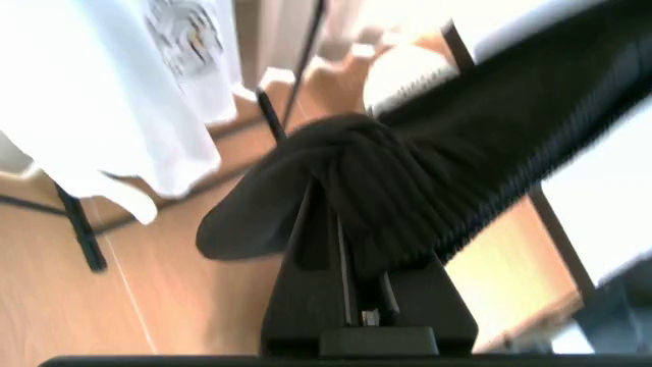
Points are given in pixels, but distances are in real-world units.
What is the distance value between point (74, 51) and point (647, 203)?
1.597 m

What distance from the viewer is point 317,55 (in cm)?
135.1

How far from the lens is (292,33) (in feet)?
3.606

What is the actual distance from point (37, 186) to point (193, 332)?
71.1 cm

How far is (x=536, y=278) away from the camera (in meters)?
1.453

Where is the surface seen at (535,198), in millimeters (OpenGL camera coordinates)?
(969, -68, -1510)

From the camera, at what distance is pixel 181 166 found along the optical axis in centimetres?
72.7

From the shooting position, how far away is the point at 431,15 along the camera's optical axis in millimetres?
1426

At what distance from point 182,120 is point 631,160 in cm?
141.5

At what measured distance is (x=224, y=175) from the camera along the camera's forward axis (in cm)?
125.3

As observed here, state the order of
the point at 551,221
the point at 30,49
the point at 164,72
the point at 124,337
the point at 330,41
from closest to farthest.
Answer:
the point at 30,49
the point at 164,72
the point at 124,337
the point at 330,41
the point at 551,221

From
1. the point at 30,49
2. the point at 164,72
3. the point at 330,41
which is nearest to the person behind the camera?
the point at 30,49

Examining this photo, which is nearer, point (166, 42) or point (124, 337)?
point (166, 42)

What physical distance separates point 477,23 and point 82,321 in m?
1.889

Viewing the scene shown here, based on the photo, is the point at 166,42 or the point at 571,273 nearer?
the point at 166,42

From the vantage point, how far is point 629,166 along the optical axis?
114.1 centimetres

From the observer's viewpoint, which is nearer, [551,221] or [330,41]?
[330,41]

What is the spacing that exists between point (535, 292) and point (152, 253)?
1.562 m

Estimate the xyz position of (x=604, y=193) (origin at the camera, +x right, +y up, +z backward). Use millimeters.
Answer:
(1068, -37, -1250)

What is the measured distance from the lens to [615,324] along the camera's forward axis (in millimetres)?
411

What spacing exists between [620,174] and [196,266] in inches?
60.78

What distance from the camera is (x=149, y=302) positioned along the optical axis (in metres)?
1.110

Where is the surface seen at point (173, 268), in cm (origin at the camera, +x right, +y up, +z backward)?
(-51.9, -29.5, -114.9)
